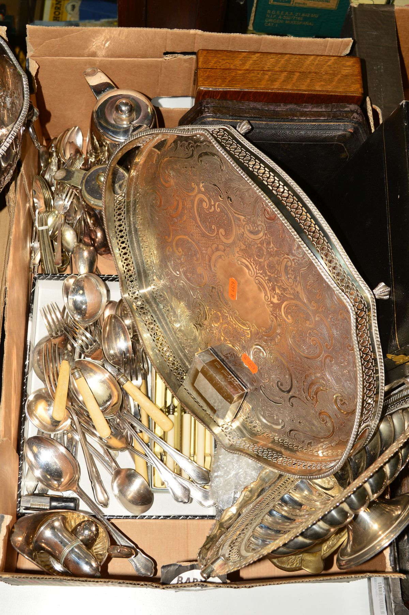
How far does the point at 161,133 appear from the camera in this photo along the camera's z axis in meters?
0.56

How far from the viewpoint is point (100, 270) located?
3.27ft

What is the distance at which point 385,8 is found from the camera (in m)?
1.01

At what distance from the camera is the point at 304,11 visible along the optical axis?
1247 mm

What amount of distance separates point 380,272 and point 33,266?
0.60m

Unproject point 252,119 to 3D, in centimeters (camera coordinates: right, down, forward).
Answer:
(7, -29, 79)

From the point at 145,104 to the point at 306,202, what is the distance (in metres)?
0.53

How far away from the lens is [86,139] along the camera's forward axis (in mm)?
1037

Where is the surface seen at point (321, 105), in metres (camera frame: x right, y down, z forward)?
(0.19, -0.32, 0.81)

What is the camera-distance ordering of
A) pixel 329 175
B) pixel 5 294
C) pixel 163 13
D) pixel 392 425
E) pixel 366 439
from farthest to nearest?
1. pixel 163 13
2. pixel 329 175
3. pixel 5 294
4. pixel 392 425
5. pixel 366 439

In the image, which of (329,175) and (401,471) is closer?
(401,471)

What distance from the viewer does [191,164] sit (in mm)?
595

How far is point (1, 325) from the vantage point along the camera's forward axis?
736 millimetres

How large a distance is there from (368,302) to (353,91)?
0.54 m

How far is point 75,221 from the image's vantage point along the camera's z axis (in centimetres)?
93

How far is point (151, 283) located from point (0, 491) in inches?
14.2

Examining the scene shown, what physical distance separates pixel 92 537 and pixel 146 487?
108 millimetres

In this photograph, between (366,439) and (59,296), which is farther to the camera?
(59,296)

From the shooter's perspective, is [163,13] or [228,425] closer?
[228,425]

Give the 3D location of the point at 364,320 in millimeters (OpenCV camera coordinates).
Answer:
(130, 10, 412)

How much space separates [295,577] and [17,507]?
16.9 inches

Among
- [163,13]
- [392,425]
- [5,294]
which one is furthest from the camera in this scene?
[163,13]

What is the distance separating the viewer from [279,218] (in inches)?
17.4
